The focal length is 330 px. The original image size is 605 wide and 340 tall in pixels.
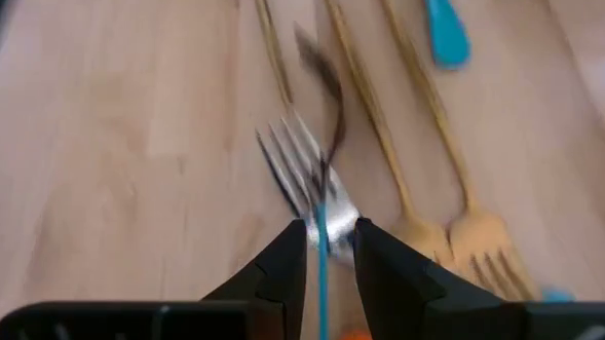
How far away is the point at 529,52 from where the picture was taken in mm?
182

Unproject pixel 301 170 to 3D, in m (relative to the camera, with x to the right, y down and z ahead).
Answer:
(0.000, 0.000, 0.161)

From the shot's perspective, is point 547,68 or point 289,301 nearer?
point 289,301

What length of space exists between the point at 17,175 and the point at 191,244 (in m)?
0.100

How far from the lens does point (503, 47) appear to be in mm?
185

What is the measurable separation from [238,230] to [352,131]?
73 mm

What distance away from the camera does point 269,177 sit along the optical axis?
160 millimetres

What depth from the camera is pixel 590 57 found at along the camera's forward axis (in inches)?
7.08

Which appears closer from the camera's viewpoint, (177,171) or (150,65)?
(177,171)

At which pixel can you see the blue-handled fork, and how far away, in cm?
(306, 181), 15.8 cm

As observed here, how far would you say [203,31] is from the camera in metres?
0.198

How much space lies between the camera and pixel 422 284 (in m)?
0.065

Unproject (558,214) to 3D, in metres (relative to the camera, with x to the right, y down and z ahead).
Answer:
(0.114, 0.020, 0.147)

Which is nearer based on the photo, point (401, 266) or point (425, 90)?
point (401, 266)

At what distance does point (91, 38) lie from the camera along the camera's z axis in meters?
0.199

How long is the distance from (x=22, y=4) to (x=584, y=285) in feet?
1.123

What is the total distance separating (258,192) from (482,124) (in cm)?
11.6

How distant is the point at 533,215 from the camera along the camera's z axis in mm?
148
